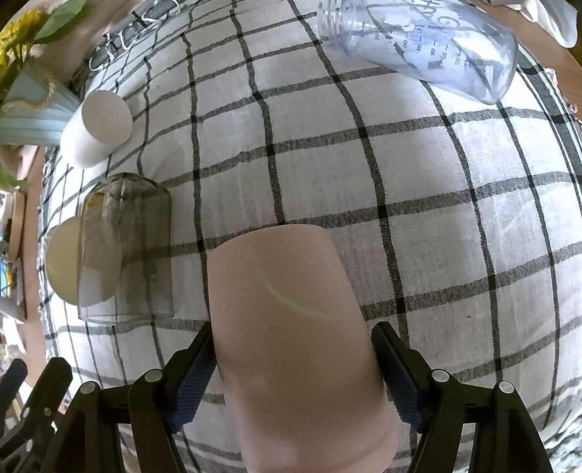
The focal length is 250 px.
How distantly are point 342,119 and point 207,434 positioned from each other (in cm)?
24.8

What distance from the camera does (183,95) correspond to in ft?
0.627

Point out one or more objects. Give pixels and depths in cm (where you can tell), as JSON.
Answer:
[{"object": "clear plastic bottle", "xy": [418, 38]}, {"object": "pink cup", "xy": [293, 338], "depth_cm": 7.8}]

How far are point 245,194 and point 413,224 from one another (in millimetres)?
103

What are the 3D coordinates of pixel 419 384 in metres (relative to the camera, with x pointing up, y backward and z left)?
(-0.047, -0.062, -0.041)

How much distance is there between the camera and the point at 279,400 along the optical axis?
0.234 ft

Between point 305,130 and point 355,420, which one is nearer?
point 355,420

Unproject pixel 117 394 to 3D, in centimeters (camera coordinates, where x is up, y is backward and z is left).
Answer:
(-5.4, -6.0, 6.3)

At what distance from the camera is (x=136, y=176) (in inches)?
5.52

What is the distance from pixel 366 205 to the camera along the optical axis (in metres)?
0.137

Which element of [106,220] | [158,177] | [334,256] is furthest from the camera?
[158,177]

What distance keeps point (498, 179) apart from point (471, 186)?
0.96 inches

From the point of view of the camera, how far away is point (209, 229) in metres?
0.161

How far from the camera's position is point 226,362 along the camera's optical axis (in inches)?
3.38

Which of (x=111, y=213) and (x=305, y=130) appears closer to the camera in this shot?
(x=111, y=213)

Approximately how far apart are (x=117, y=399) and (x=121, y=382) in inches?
6.83

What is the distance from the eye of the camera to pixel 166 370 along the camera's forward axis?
2.83 inches

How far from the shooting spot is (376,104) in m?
0.144
